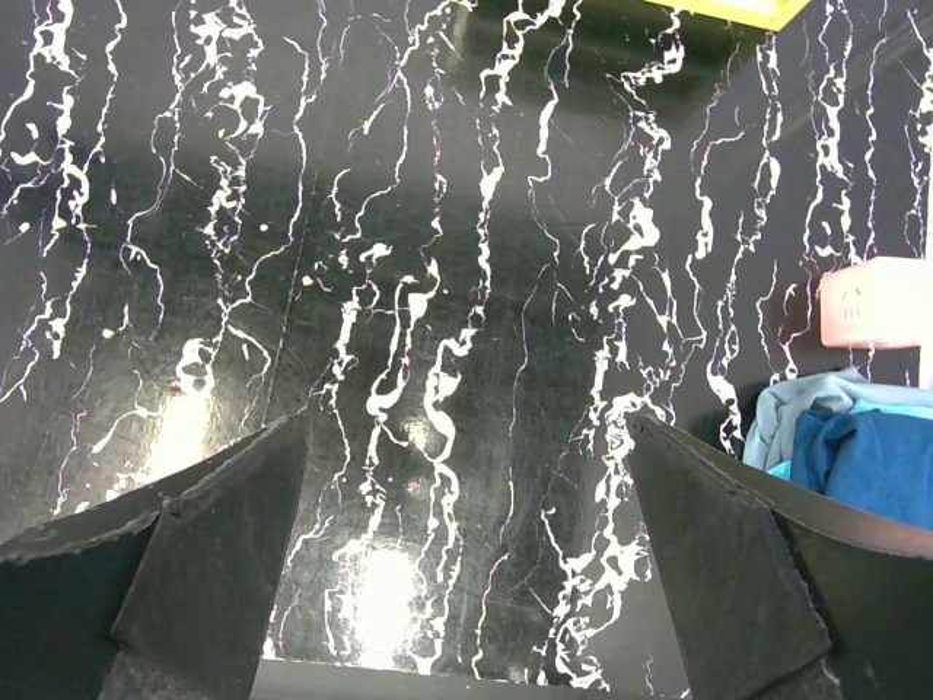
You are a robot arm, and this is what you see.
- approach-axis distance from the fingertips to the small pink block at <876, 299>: 21.2 cm
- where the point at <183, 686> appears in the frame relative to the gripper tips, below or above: below
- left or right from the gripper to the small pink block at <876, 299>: right
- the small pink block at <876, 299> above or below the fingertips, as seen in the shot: above
